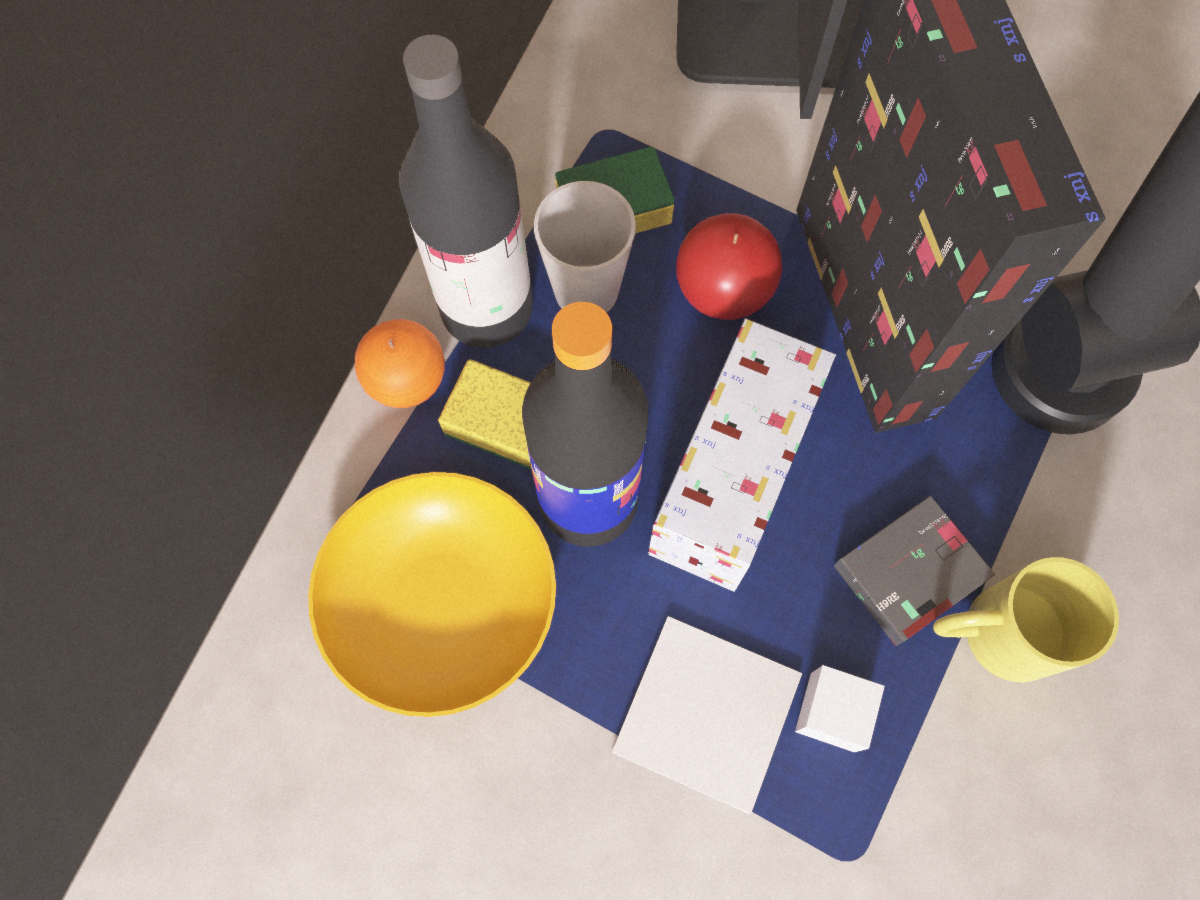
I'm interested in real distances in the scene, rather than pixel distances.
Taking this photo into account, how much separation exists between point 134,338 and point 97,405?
0.118 meters

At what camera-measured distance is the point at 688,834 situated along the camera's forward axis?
2.427 ft

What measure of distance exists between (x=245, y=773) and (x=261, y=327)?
1.036 meters

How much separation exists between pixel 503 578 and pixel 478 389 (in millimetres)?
144

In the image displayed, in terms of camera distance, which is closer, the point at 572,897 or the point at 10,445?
the point at 572,897

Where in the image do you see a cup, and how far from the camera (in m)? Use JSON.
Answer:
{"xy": [585, 240], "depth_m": 0.849}

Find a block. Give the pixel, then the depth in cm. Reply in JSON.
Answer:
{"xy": [840, 709], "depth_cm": 72.3}

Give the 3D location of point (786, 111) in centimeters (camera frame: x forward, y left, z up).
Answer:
(93.2, -16.3, 29.6)

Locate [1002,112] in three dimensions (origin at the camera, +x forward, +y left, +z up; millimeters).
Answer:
(576, -217, 182)

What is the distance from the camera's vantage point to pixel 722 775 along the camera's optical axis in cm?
74.3

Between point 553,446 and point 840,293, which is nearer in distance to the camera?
point 553,446

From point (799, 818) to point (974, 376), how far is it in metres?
0.369

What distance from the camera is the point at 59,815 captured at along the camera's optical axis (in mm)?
1427

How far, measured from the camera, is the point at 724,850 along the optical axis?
2.416 ft

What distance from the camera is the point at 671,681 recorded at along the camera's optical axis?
0.764m

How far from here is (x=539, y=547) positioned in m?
0.769

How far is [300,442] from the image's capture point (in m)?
1.598

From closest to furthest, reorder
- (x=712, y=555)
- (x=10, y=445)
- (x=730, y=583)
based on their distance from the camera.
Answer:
(x=712, y=555) < (x=730, y=583) < (x=10, y=445)

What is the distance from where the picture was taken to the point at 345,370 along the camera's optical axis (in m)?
1.635
